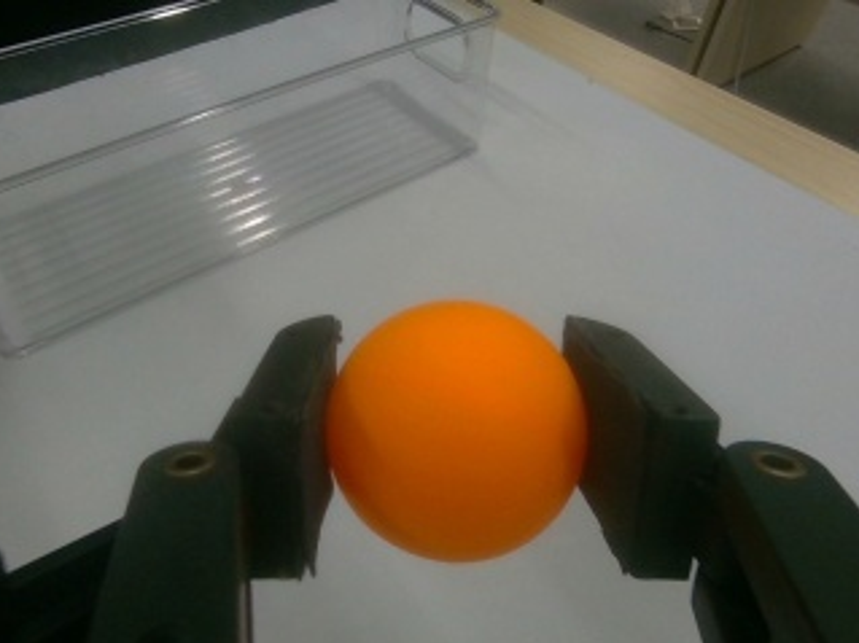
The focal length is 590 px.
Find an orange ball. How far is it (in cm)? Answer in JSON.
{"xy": [456, 410], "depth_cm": 7.6}
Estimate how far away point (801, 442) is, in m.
0.21
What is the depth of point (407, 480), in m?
0.08
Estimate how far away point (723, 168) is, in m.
0.32
